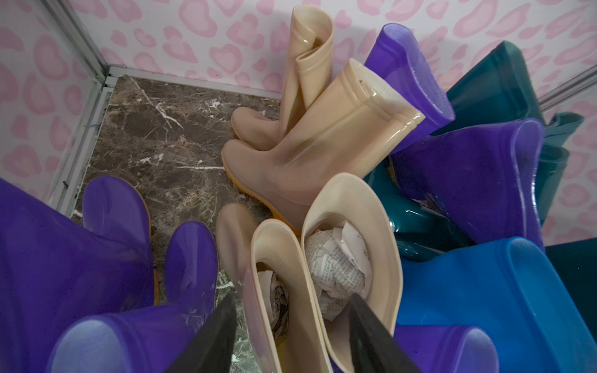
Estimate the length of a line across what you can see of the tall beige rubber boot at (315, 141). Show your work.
True span ≈ 28.2 cm
Edge pixels: (252, 196), (385, 82)
Apparent span = √((385 − 252)² + (196 − 82)²) = 175 px
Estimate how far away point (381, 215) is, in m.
0.196
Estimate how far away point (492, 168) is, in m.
0.241
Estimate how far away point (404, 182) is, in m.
0.434
